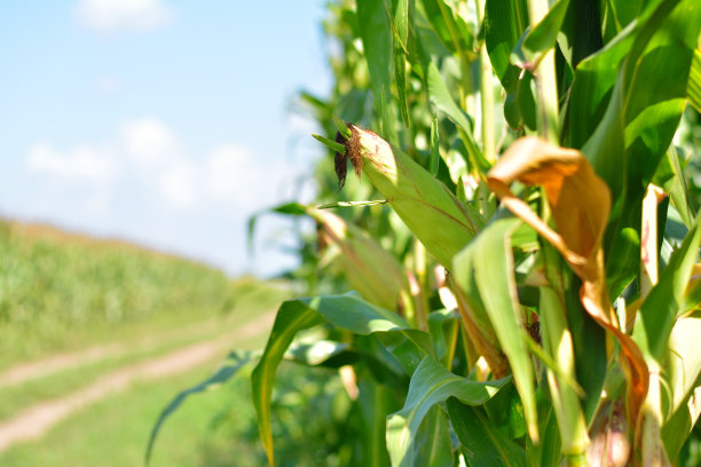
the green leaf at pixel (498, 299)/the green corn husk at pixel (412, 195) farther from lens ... the green corn husk
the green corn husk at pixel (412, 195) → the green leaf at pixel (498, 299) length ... 0.296 m
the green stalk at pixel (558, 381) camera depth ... 1.124 m
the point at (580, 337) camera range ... 1.168 m
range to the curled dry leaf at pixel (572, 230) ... 1.117 m
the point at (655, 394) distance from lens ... 1.166 m
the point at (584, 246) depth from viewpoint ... 1.125 m
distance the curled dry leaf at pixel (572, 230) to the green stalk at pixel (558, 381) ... 0.167 m
